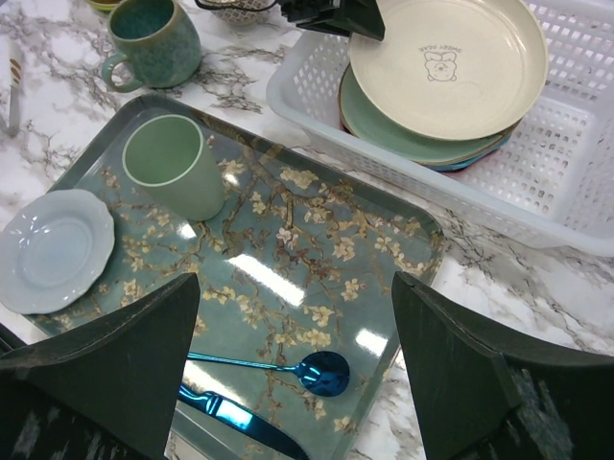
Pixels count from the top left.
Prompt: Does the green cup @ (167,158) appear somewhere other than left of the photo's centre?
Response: no

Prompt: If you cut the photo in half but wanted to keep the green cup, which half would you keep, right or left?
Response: left

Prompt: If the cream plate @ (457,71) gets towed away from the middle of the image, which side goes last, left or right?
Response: left

